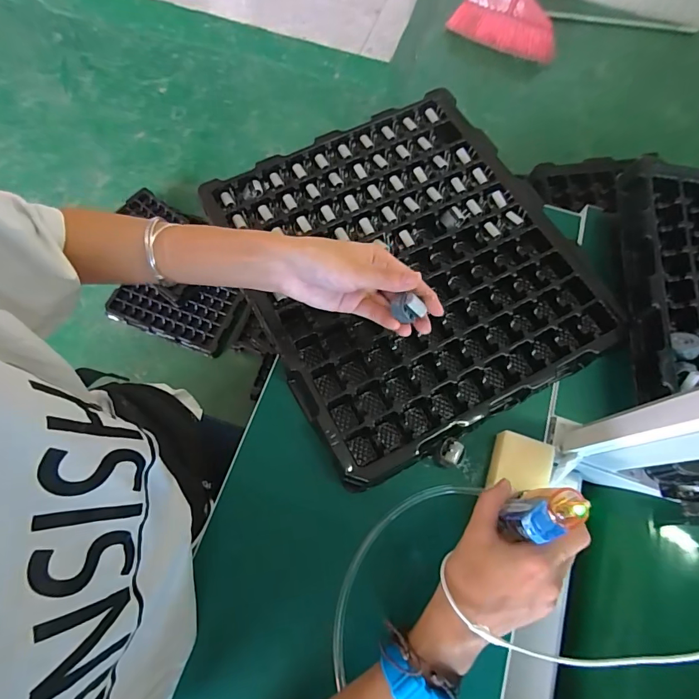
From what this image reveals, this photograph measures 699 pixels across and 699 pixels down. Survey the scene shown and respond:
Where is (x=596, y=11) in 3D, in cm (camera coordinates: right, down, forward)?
(112.1, -153.6, 199.5)

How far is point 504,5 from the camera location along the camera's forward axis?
1735mm

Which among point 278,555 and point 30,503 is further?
point 278,555

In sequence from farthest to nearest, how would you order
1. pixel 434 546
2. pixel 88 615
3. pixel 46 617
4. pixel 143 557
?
1. pixel 434 546
2. pixel 143 557
3. pixel 88 615
4. pixel 46 617

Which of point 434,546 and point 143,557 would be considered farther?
point 434,546

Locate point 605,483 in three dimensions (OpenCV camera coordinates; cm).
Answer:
(27.4, 14.4, 46.8)

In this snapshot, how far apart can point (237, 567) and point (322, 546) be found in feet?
0.272

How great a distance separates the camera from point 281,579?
15.72 inches

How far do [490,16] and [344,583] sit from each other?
2178mm

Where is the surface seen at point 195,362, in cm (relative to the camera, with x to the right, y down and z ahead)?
(-45.3, 3.8, 123.2)

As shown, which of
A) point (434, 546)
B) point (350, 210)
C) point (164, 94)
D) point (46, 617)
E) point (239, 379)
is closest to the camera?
point (46, 617)

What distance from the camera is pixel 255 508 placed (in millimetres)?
423

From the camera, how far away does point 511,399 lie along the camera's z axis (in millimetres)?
457

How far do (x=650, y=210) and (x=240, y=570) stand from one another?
0.566m

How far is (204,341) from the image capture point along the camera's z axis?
1.248 m

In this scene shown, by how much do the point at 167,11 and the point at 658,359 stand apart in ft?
7.578

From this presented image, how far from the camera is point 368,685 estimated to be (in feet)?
1.050

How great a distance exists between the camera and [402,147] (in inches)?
21.74

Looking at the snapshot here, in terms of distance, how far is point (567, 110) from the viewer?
1773mm

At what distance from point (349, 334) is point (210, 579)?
273 millimetres

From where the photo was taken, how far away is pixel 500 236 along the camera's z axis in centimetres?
50.8

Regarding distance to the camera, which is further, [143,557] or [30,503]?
[143,557]

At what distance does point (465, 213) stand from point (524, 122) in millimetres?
1628
